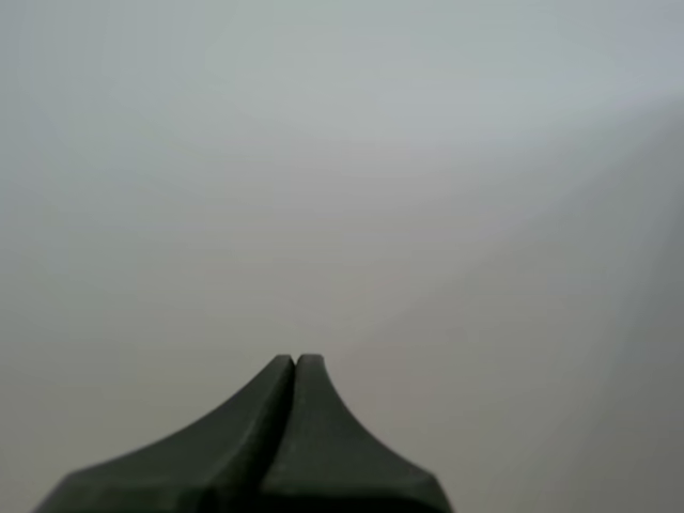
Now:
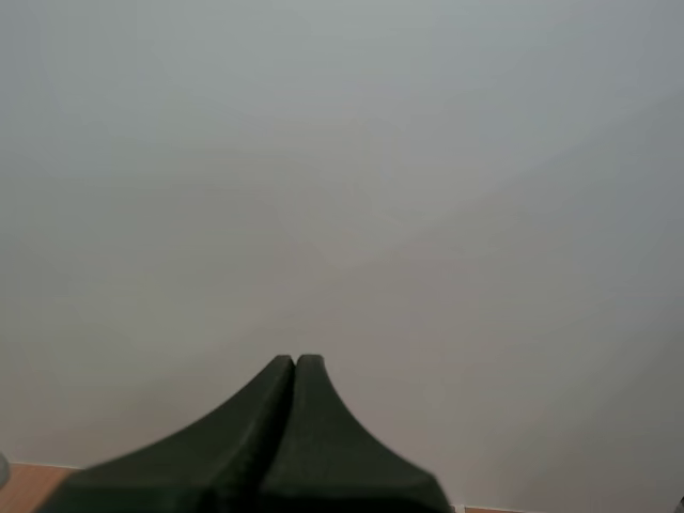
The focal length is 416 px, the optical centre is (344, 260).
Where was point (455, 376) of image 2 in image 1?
[428, 464]
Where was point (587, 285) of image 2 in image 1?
[519, 365]
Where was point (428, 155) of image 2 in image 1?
[382, 268]
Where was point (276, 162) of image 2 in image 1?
[272, 278]
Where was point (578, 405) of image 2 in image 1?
[544, 489]
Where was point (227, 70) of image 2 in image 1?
[241, 215]
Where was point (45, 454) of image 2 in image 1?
out of view
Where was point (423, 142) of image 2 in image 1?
[378, 259]
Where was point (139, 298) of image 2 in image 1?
[147, 400]
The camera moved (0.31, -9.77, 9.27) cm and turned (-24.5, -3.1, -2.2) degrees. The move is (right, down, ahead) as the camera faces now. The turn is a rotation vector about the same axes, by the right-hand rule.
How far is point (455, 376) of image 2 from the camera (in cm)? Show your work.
Same point in image 1: (428, 464)
Lens distortion: small
With the camera's turn undone = (428, 464) rotated by (24.5, 3.1, 2.2) degrees = (438, 276)
Disparity in y = 276 − 376 = -100 px
Pixels from centre = 276 − 260 = 16 px
Depth = (focal length × move down − pixels from centre × move ahead) ÷ disparity = (416 × (-9.77) − 16 × 9.27) ÷ (-100) = (-4064.32 − 148.32) ÷ (-100) = -4212.64 ÷ (-100) = 42.1 cm
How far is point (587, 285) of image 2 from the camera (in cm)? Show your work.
Same point in image 1: (519, 365)
Lens distortion: small
With the camera's turn undone = (519, 365) rotated by (24.5, 3.1, 2.2) degrees = (542, 192)
Disparity in y = 192 − 285 = -93 px
Pixels from centre = 192 − 260 = -68 px
Depth = (focal length × move down − pixels from centre × move ahead) ÷ disparity = (416 × (-9.77) − (-68) × 9.27) ÷ (-93) = (-4064.32 − (-630.36)) ÷ (-93) = -3433.96 ÷ (-93) = 36.9 cm
